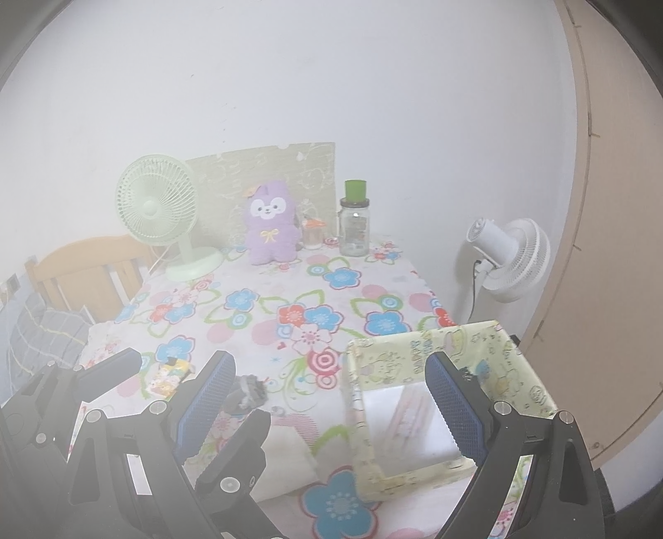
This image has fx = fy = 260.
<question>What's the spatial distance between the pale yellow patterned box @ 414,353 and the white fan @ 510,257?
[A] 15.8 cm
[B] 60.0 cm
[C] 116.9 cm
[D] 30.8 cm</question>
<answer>B</answer>
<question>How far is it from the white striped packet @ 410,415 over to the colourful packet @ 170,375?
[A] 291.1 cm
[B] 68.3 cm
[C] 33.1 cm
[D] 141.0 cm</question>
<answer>C</answer>
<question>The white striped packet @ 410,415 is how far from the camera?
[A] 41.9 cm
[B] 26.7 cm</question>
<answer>B</answer>
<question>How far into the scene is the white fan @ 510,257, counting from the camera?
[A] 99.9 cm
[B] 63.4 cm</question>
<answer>B</answer>
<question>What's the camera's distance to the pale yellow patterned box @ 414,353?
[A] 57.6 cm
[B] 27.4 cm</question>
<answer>B</answer>
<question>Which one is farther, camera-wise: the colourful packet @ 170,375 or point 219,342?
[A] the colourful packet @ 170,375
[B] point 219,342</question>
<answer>B</answer>
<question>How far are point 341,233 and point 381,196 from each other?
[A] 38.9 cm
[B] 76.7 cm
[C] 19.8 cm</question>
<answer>C</answer>
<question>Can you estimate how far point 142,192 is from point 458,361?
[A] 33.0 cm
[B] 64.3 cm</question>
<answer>B</answer>
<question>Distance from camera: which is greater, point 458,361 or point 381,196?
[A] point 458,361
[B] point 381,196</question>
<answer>B</answer>
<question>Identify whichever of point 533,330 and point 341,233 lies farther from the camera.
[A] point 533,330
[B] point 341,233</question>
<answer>A</answer>
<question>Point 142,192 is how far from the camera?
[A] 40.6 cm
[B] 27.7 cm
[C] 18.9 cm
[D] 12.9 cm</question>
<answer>A</answer>
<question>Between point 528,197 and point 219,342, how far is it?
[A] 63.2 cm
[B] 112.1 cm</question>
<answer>B</answer>
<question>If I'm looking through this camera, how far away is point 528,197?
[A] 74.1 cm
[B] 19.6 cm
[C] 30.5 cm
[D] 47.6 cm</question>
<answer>A</answer>
